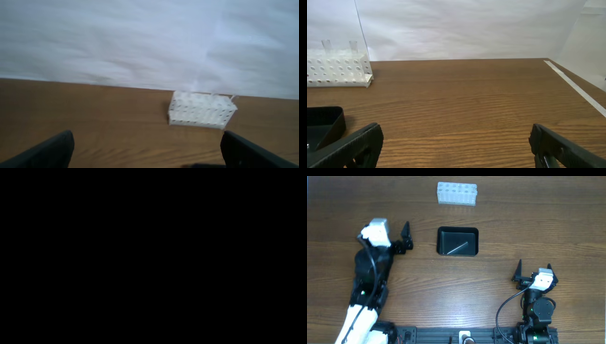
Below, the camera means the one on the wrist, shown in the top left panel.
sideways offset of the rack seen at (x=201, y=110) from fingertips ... right by 140 millimeters
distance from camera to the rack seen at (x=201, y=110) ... 433 millimeters
